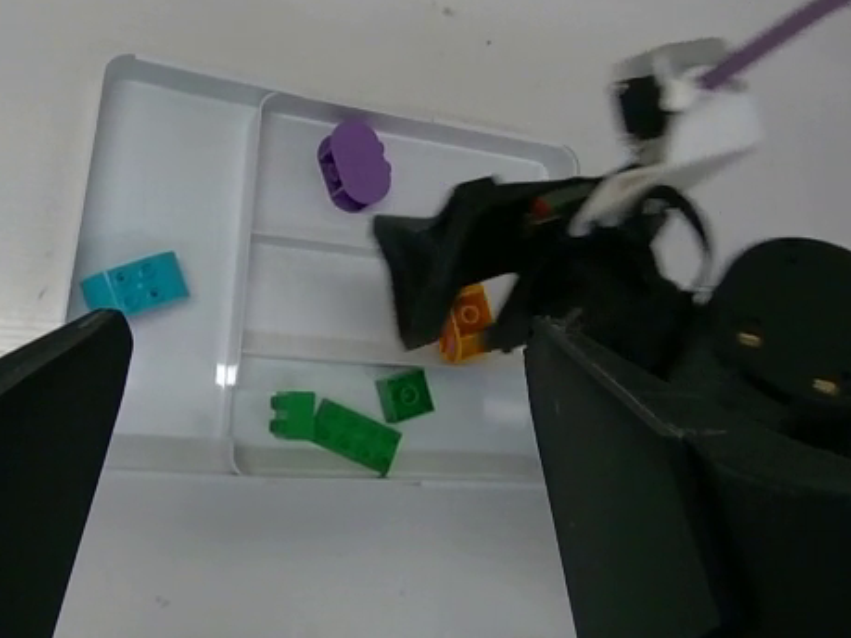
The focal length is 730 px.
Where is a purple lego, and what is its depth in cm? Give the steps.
Location: (356, 171)
Edge pixels: (339, 125), (368, 205)
Apparent size = √((368 - 339)² + (205 - 125)²) = 85 px
Physical size ≈ 6.2 cm
Distance = focal length × physical size / apparent size = 730 × 6.2 / 85 = 53.2 cm
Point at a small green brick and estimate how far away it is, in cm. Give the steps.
Location: (406, 397)
Edge pixels: (380, 402), (428, 389)
Apparent size = √((428 - 380)² + (402 - 389)²) = 50 px
Physical size ≈ 3.8 cm
Distance = focal length × physical size / apparent size = 730 × 3.8 / 50 = 55.5 cm
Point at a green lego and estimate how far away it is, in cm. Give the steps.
Location: (343, 431)
Edge pixels: (316, 416), (394, 455)
Apparent size = √((394 - 316)² + (455 - 416)²) = 87 px
Physical size ≈ 6.4 cm
Distance = focal length × physical size / apparent size = 730 × 6.4 / 87 = 53.7 cm
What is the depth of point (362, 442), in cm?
51.4
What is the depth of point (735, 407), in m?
0.21
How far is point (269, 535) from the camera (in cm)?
49.4
